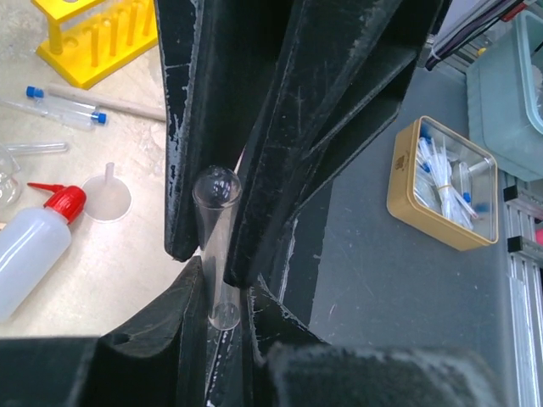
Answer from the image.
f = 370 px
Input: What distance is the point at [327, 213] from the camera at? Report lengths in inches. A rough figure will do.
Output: 22 in.
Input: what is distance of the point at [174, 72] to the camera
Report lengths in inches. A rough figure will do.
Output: 3 in.
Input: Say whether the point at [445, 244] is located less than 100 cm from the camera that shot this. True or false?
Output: True.
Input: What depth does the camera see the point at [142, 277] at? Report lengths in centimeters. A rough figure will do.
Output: 42 cm.
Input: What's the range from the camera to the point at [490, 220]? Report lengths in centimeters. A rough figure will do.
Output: 67 cm.
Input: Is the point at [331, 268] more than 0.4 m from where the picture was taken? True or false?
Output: True.
